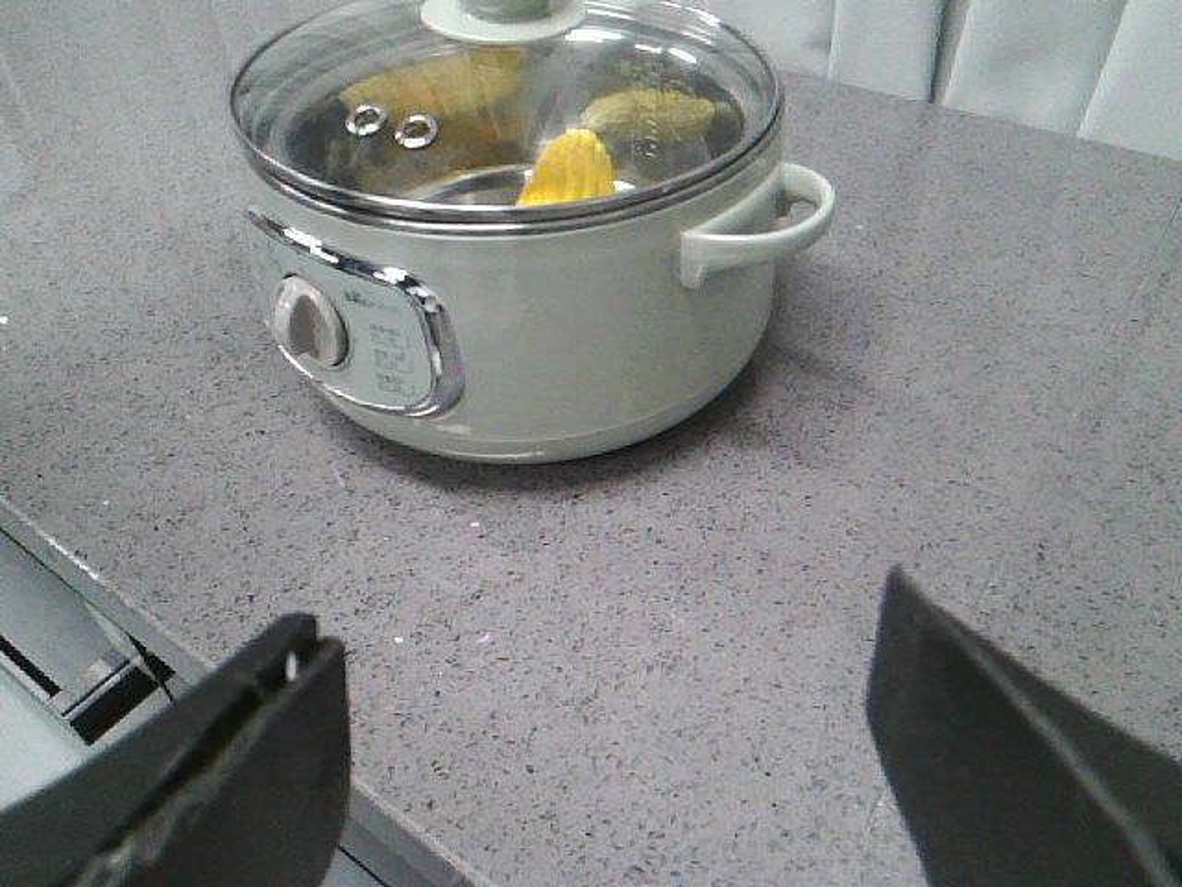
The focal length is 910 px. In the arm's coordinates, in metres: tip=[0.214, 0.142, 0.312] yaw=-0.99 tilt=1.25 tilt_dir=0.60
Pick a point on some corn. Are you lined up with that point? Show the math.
Corn: pixel (662, 115)
Spot straight below the gripper: below the image
Offset right in the image ≈ 0.031 m
Offset up in the image ≈ 0.399 m
Image right, in the arm's axes = (cos(yaw), sin(yaw)) = (cos(-0.99), sin(-0.99)) = (0.549, -0.836)
Image up, in the arm's axes = (-sin(yaw), cos(yaw)) = (0.836, 0.549)
Move = offset right × image right + offset up × image up = 0.031 × (0.549, -0.836) + 0.399 × (0.836, 0.549) = (0.351, 0.193) m
New position = tip + move = (0.214, 0.142) + (0.351, 0.193) = (0.565, 0.335) m
Distance to move = √(0.351² + 0.193²) = 0.401 m
Lined up (within 0.02 m)? 0.401 ≥ 0.02, so no
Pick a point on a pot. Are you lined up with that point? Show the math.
Pot: pixel (486, 322)
Spot straight below the gripper: below the image
Offset right in the image ≈ -0.046 m
Offset up in the image ≈ 0.219 m
Image right, in the arm's axes = (cos(yaw), sin(yaw)) = (cos(-0.99), sin(-0.99)) = (0.549, -0.836)
Image up, in the arm's axes = (-sin(yaw), cos(yaw)) = (0.836, 0.549)
Move = offset right × image right + offset up × image up = -0.046 × (0.549, -0.836) + 0.219 × (0.836, 0.549) = (0.158, 0.159) m
New position = tip + move = (0.214, 0.142) + (0.158, 0.159) = (0.372, 0.301) m
Distance to move = √(0.158² + 0.159²) = 0.224 m
Lined up (within 0.02 m)? 0.224 ≥ 0.02, so no
